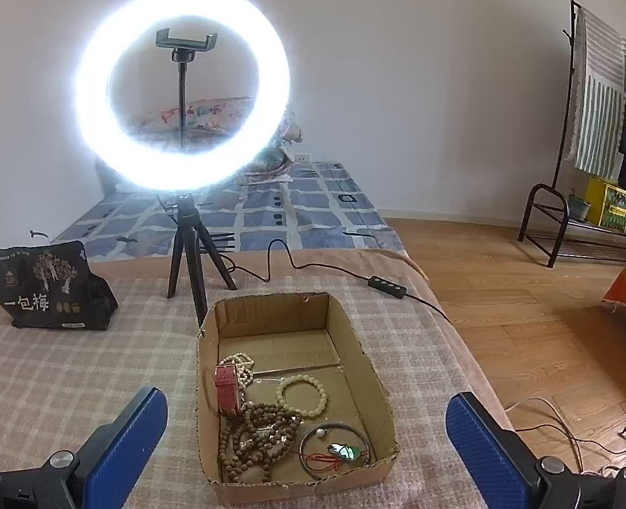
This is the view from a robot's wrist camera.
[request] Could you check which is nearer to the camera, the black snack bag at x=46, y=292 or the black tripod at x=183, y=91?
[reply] The black tripod is nearer the lens.
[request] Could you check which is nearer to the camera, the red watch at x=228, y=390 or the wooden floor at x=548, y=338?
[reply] The red watch is nearer the lens.
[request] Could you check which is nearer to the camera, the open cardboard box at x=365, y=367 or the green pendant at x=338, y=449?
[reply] The green pendant is nearer the lens.
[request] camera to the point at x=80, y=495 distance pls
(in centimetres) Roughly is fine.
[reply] It's 5 centimetres away.
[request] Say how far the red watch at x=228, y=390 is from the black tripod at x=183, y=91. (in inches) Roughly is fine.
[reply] ~14 inches
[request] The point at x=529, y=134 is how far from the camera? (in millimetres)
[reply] That's 1680 millimetres.
